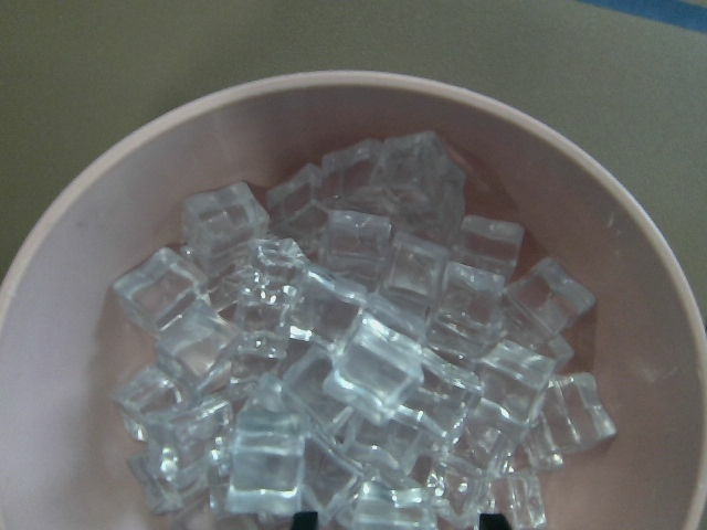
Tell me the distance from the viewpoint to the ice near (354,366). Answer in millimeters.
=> 157 mm
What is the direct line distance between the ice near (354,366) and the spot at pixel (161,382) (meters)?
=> 0.073 m
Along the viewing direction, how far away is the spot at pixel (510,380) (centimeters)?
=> 17.3 cm
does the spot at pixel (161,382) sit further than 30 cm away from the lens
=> no
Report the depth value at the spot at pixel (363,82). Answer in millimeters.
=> 125 mm
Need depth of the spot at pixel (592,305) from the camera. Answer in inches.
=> 6.8 in
